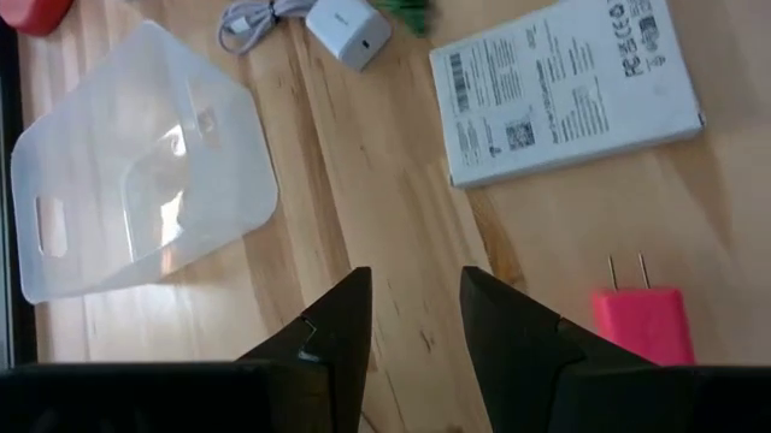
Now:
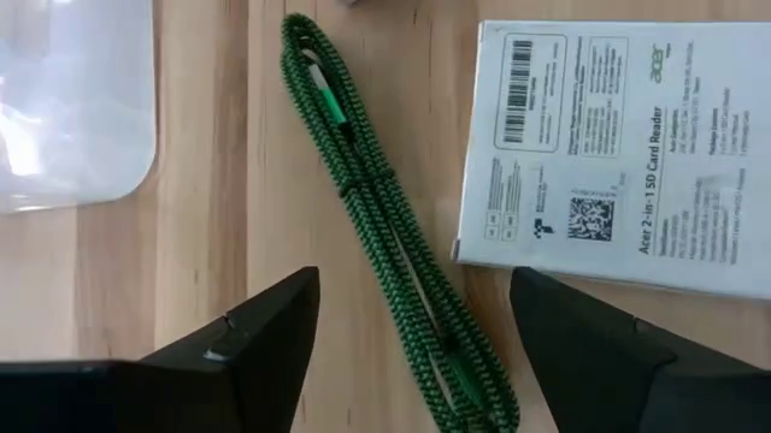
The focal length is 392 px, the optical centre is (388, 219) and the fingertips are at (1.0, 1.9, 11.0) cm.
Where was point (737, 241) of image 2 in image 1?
[606, 116]
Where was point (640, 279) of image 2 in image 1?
[558, 158]
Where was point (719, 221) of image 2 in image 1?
[593, 109]
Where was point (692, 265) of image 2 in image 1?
[585, 139]
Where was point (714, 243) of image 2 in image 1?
[594, 122]
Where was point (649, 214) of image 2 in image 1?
[552, 120]
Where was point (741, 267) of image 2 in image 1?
[613, 130]
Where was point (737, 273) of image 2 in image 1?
[612, 134]
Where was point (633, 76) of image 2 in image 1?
[519, 50]
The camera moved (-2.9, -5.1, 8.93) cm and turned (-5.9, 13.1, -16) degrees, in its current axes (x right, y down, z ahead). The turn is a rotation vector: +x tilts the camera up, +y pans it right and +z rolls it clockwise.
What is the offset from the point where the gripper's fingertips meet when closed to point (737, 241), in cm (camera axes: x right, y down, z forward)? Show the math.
Same point in image 1: (606, 116)
Lens distortion: small
Corrected for the turn = (606, 116) rotated by (5.9, -13.1, 16) degrees = (528, 133)
Shift in x = 528 - 737 = -209 px
Pixels from centre = 528 - 388 = 140 px
Depth = (focal length * move right - pixels from centre * move ahead) / shift = (392 * (-2.9) - 140 * 8.93) / (-209) = (-1136.8 - 1250.2) / (-209) = -2387 / (-209) = 11.4 cm
Right of the camera: about 10.3 cm
Down from the camera: about 0.6 cm
From the fingertips = (right, down, depth) - fingertips = (10.3, 0.6, 11.4) - (1.0, 1.9, 11.0) = (9.3, -1.3, 0.4) cm
Is that point where the fingertips would close? no
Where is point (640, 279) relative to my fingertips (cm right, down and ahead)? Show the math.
Same point in image 1: (558, 158)
Lens distortion: small
Corrected for the turn = (558, 158) rotated by (5.9, -13.1, 16) degrees = (477, 157)
Shift in x = 477 - 640 = -163 px
Pixels from centre = 477 - 388 = 89 px
Depth = (focal length * move right - pixels from centre * move ahead) / shift = (392 * (-2.9) - 89 * 8.93) / (-163) = (-1136.8 - 794.77) / (-163) = -1931.57 / (-163) = 11.9 cm
Right of the camera: about 7.8 cm
Down from the camera: about 1.8 cm
From the fingertips = (right, down, depth) - fingertips = (7.8, 1.8, 11.9) - (1.0, 1.9, 11.0) = (6.8, -0.1, 0.9) cm
Is that point where the fingertips would close? no
